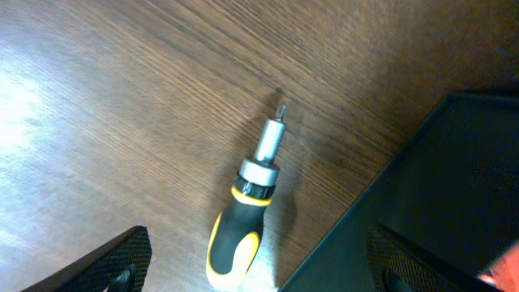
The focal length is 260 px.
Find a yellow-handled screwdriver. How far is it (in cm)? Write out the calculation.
Position in the image: (235, 240)
Endpoints: (231, 190), (270, 203)
Apparent size = sqrt((270 - 231)^2 + (203 - 190)^2) = 41 px
Physical size ≈ 2.3 cm
Depth = focal length * physical size / apparent size = 260 * 2.3 / 41 = 14.6 cm
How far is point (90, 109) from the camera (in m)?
0.155
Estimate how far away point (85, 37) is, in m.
0.144
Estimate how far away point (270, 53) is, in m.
0.151
